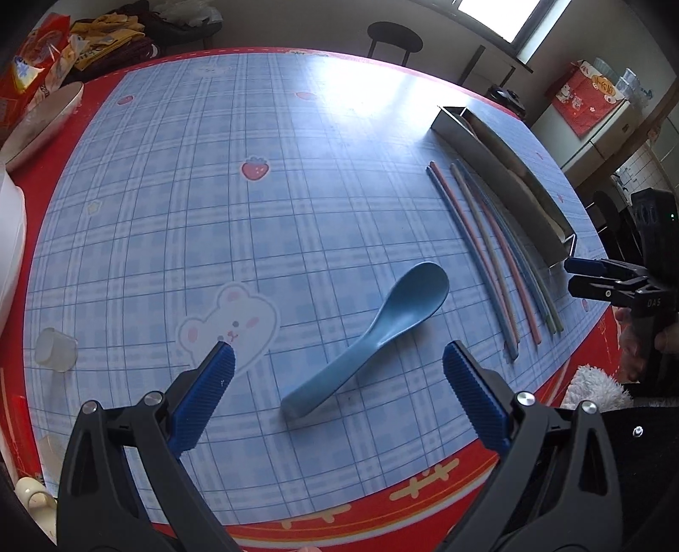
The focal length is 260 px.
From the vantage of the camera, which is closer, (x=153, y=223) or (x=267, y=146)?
(x=153, y=223)

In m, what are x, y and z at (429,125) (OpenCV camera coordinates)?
(0.134, -0.220, 0.337)

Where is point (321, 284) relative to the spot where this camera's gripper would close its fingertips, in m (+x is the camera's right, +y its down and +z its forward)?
(-0.013, -0.026, 0.053)

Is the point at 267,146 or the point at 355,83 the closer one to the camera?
the point at 267,146

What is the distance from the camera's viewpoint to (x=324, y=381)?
139 millimetres

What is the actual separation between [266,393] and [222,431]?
0.038 metres

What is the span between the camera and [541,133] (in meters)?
1.370

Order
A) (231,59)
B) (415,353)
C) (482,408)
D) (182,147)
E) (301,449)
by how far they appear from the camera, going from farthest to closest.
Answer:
(231,59)
(182,147)
(415,353)
(301,449)
(482,408)

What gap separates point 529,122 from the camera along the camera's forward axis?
154.9 centimetres

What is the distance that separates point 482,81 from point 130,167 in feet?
6.131

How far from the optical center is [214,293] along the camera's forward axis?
160mm

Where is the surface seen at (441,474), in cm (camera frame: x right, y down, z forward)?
(7.6, 15.2, 14.4)

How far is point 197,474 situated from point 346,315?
15.0 centimetres

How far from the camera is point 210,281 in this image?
0.532 feet

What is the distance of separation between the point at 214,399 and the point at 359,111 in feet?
1.122

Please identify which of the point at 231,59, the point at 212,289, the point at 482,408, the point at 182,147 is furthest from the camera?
the point at 231,59

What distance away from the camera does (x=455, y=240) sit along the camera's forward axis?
24.2 cm

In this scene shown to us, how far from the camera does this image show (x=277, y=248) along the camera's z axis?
0.610 ft

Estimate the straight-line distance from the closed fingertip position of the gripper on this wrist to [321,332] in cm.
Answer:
4.1

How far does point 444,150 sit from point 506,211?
120 millimetres

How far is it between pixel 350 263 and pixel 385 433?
125 mm

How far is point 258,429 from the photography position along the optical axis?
0.433 feet

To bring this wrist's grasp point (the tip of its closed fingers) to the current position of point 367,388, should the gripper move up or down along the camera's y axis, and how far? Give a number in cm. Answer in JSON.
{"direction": "down", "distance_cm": 4.2}

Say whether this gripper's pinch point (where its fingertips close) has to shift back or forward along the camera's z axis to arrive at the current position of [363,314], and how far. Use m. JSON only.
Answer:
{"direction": "forward", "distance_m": 0.052}

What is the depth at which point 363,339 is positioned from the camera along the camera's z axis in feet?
0.512

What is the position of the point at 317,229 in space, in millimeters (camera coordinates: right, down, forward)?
(-18, -33, 202)

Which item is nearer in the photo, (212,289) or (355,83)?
(212,289)
